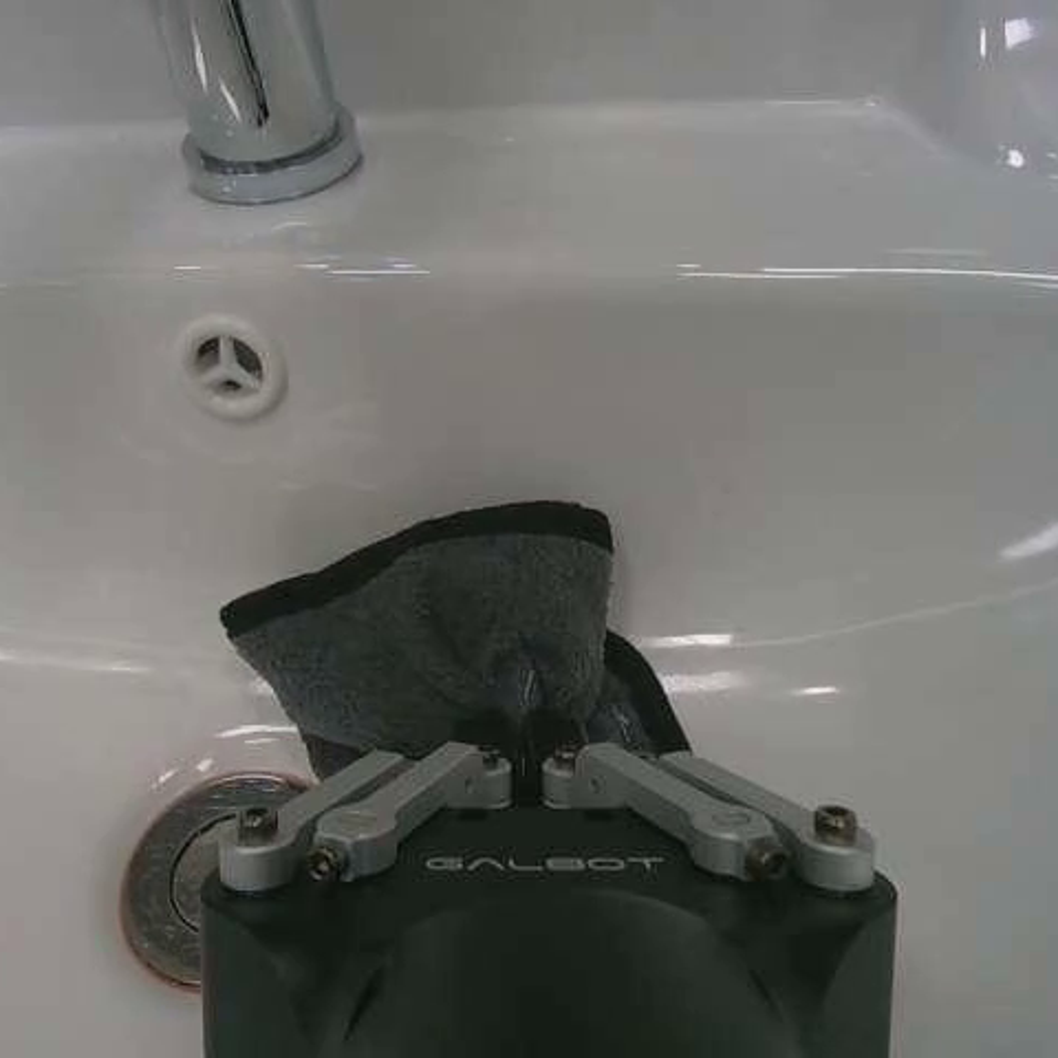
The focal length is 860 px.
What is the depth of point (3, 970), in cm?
23.7
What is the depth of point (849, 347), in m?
0.208
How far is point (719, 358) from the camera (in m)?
0.213
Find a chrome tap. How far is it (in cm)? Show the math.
Location: (252, 91)
Edge pixels: (183, 108), (329, 75)
Apparent size = sqrt((329 - 183)^2 + (108 - 75)^2) = 150 px
True size ≈ 4.2 cm
Distance = focal length * true size / apparent size = 860 * 4.2 / 150 = 24.1 cm
